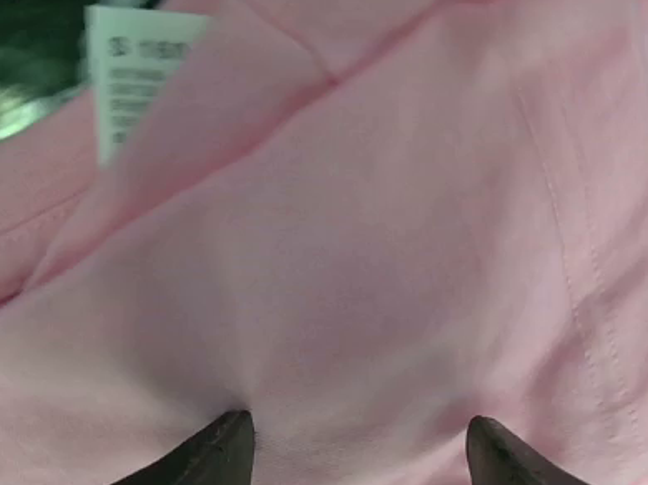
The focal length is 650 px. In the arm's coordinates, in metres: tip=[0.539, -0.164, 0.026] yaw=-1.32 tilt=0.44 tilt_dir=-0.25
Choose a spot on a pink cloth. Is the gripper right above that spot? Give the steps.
Pink cloth: pixel (449, 178)
Where the gripper would land: (359, 425)
Gap right in the picture ≈ 0.018 m
Gap up in the picture ≈ 0.055 m
Picture right, in the arm's axes = (cos(yaw), sin(yaw)) = (cos(-1.32), sin(-1.32)) = (0.248, -0.969)
Picture up, in the arm's axes = (-sin(yaw), cos(yaw)) = (0.969, 0.248)
Move = gap right * picture right + gap up * picture up = 0.018 * (0.248, -0.969) + 0.055 * (0.969, 0.248) = (0.058, -0.004) m
Target = tip + move = (0.539, -0.164) + (0.058, -0.004) = (0.597, -0.168) m
Distance to move = sqrt(0.058^2 + (-0.004)^2) = 0.058 m
Lined up (within 0.02 m)? 0.058 >= 0.02, so no
